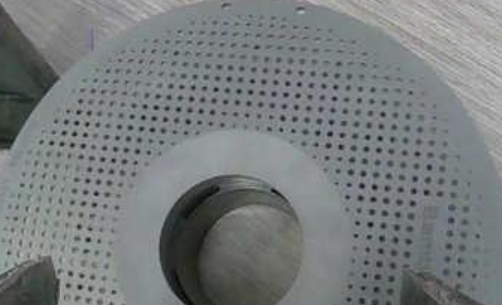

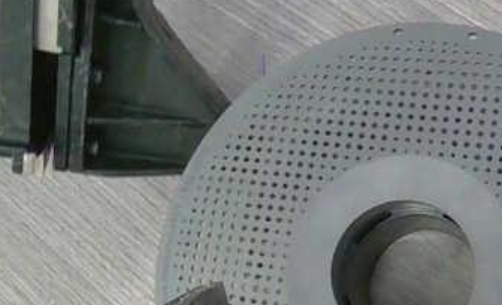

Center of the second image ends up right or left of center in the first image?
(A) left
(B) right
A
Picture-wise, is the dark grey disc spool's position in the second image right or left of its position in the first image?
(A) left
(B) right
B
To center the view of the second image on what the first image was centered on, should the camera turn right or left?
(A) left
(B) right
B
